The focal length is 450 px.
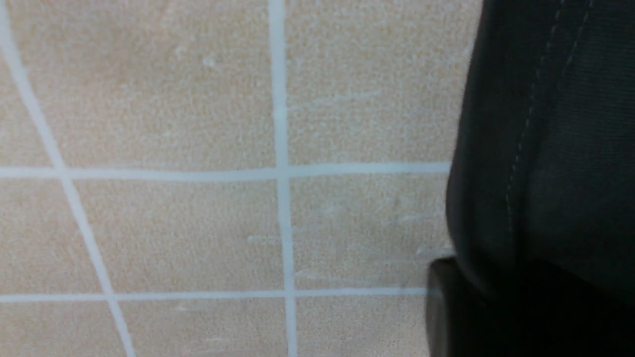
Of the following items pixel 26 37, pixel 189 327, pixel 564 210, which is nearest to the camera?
pixel 26 37

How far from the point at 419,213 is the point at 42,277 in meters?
0.102

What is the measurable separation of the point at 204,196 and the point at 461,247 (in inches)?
2.53

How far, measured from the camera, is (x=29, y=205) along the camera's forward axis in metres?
0.107

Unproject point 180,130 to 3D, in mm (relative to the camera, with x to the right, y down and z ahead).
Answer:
(-30, -12, 98)

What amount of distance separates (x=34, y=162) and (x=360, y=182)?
0.242 feet

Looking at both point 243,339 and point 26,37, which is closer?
point 26,37

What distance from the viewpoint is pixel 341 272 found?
12.5 centimetres

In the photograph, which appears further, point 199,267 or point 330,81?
point 199,267

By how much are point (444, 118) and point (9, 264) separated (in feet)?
0.381

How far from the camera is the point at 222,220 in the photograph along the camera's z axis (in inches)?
4.42

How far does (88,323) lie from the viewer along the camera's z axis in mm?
133

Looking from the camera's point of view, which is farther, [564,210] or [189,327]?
[189,327]

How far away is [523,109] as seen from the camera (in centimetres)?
9.7

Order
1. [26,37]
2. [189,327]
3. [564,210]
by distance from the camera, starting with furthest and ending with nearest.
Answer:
[189,327] → [564,210] → [26,37]

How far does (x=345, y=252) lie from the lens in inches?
4.74

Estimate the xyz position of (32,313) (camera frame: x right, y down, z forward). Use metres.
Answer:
(-0.083, 0.037, 0.129)

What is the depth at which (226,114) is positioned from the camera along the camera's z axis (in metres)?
0.095

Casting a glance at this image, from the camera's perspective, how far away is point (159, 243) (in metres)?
0.116

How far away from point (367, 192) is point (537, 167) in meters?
0.039

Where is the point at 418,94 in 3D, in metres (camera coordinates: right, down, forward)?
(0.021, -0.019, 0.095)

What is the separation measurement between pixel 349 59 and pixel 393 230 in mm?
48

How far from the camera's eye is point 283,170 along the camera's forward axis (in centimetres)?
10.4
